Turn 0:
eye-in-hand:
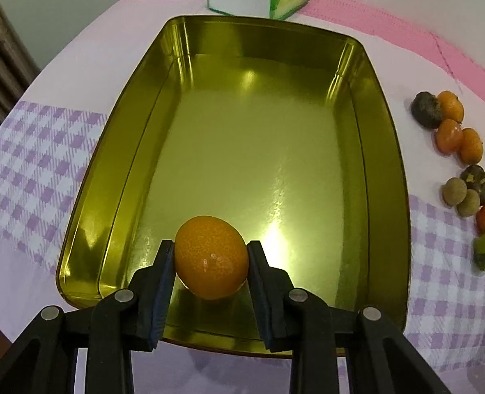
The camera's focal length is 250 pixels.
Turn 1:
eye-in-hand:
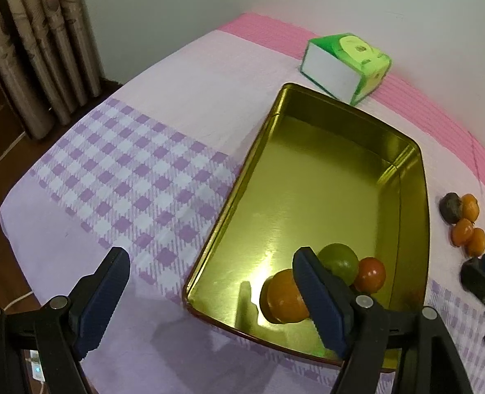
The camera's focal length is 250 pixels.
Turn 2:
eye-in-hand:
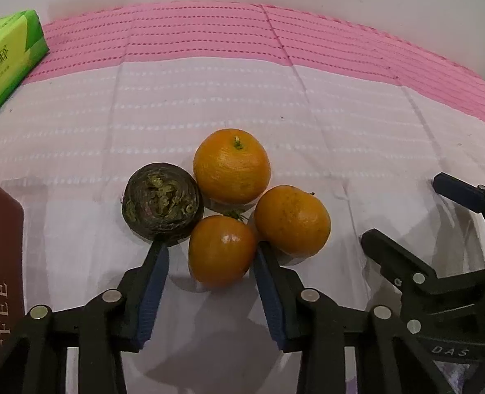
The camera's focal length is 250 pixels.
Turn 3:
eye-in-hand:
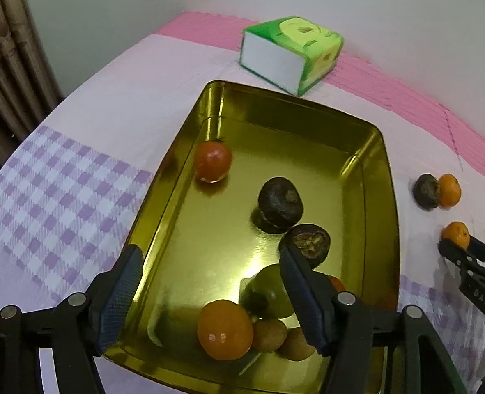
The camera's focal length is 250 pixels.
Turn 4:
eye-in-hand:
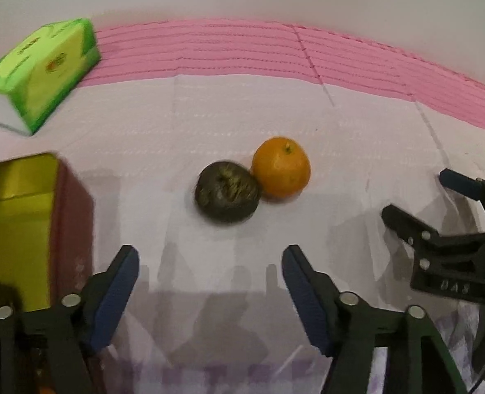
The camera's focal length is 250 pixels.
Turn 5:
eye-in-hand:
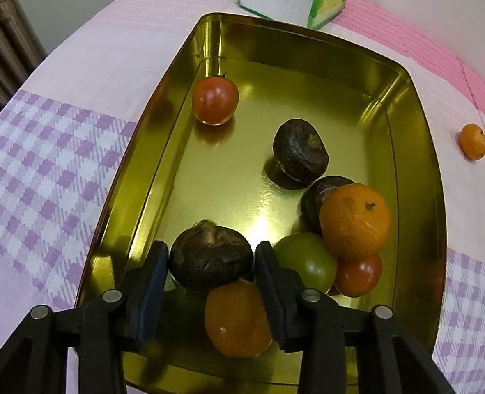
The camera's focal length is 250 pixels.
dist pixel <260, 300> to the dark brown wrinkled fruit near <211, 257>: 31 mm
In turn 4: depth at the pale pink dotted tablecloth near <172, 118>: 201 mm
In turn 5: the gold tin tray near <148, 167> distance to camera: 136 mm
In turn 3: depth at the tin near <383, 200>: 189 mm
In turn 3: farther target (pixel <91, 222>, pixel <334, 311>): Pixel <91, 222>
